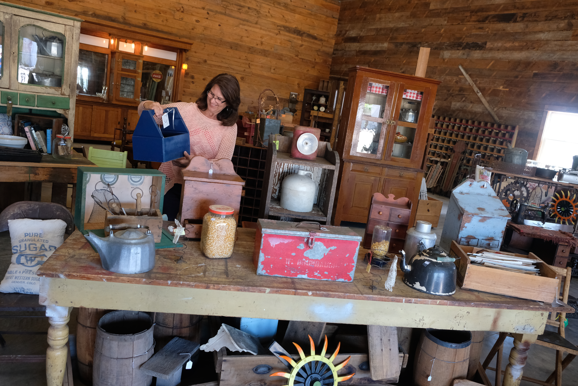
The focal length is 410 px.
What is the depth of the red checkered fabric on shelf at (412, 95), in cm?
561.3
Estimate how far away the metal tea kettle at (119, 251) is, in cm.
159.9
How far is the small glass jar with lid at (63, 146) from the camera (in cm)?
375.8
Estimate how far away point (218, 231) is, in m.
1.828
